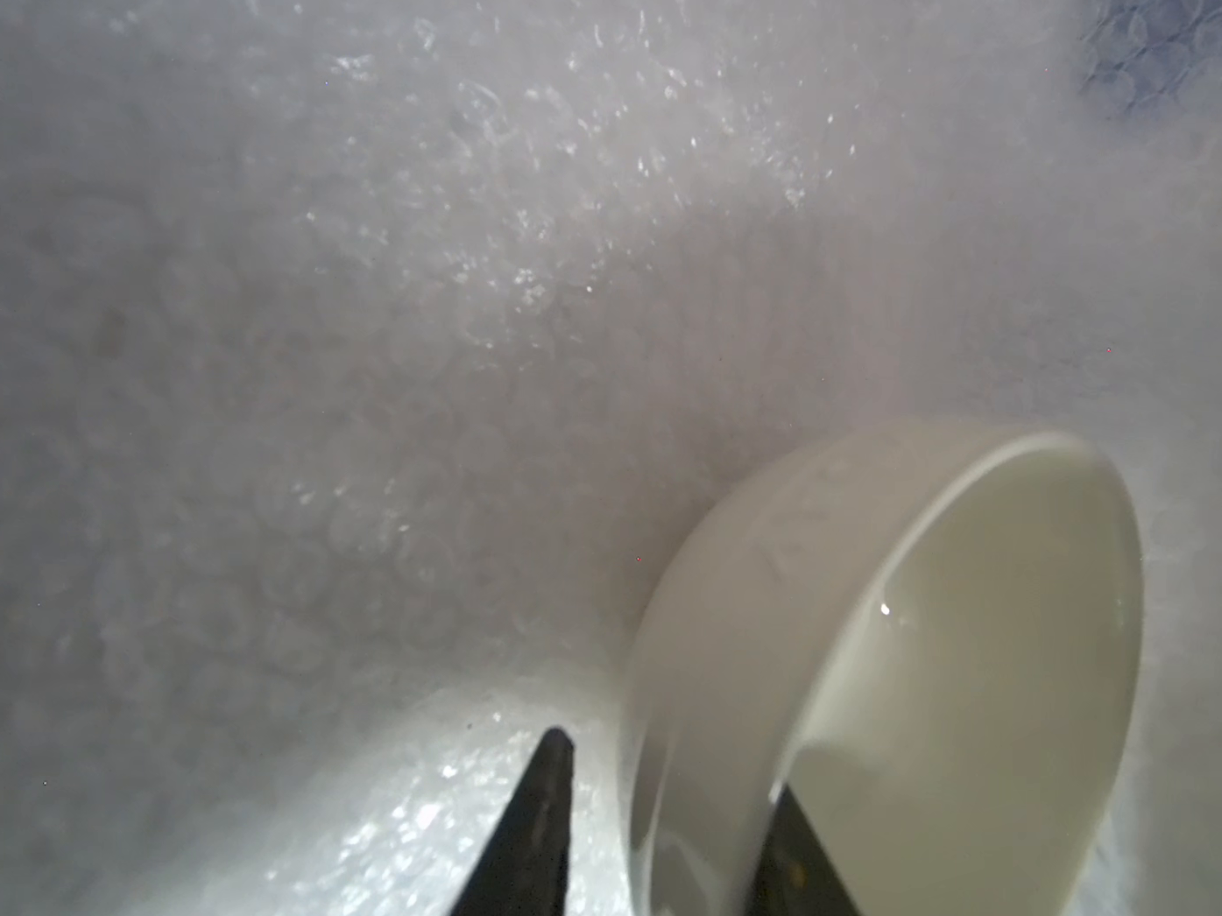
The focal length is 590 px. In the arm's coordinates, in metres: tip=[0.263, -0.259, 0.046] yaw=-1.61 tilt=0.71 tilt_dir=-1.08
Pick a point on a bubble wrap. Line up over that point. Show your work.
Bubble wrap: pixel (353, 248)
Spot straight below the gripper: (558, 672)
Error right in the image ~ -0.033 m
Error up in the image ~ 0.076 m
Image right, in the arm's axes = (cos(yaw), sin(yaw)) = (cos(-1.61), sin(-1.61)) = (-0.039, -0.999)
Image up, in the arm's axes = (-sin(yaw), cos(yaw)) = (0.999, -0.039)
Move = error right * image right + error up * image up = -0.033 * (-0.039, -0.999) + 0.076 * (0.999, -0.039) = (0.077, 0.030) m
Target = tip + move = (0.263, -0.259) + (0.077, 0.030) = (0.340, -0.229) m
Distance to move = sqrt(0.077**2 + 0.030**2) = 0.083 m
Lined up before moving (within 0.02 m)? 0.083 >= 0.02, so no
